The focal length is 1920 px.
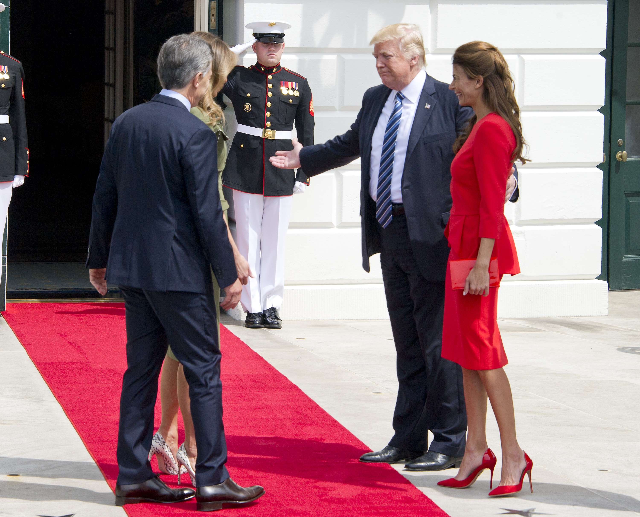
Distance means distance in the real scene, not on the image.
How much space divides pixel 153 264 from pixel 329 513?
992 millimetres

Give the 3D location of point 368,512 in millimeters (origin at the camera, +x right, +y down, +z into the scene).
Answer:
(158, 830, 6270)

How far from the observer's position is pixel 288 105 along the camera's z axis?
13.0m

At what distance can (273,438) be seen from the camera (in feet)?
26.1

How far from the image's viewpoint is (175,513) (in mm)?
6203

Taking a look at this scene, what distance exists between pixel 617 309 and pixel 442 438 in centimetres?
812

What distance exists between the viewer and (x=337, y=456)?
7484 mm

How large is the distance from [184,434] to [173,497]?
114 cm

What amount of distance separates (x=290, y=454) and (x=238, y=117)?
227 inches

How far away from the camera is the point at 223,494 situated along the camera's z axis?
6203mm

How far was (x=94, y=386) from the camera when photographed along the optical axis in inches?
375

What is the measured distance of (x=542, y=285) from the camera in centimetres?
1448

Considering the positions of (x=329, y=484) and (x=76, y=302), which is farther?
(x=76, y=302)

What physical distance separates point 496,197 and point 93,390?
3.43m

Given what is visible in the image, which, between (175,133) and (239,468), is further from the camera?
(239,468)

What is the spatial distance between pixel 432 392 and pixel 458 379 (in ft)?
0.36

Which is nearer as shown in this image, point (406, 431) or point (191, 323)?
point (191, 323)

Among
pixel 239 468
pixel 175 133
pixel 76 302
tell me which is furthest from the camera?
pixel 76 302

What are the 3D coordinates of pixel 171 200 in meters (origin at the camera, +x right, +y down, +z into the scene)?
(-0.47, -0.18, 6.07)

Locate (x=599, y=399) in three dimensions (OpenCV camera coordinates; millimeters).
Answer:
(1381, 698, 9484)

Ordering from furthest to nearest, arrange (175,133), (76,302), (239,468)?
(76,302), (239,468), (175,133)

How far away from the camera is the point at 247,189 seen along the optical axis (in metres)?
13.0

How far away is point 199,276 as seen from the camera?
614 centimetres
